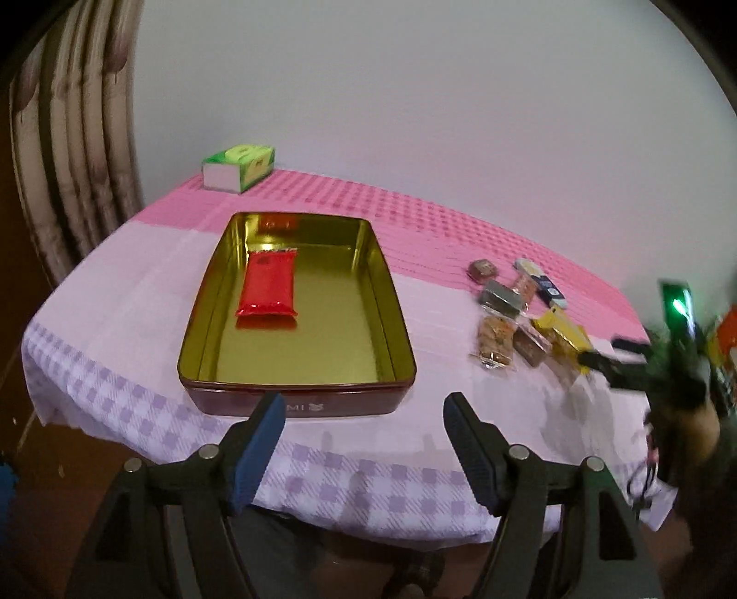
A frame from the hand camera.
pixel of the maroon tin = [295, 406]
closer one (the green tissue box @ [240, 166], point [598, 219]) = the green tissue box @ [240, 166]
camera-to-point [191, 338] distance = 19.1 cm
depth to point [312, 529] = 17.5 cm
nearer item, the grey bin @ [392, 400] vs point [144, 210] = can't see any grey bin
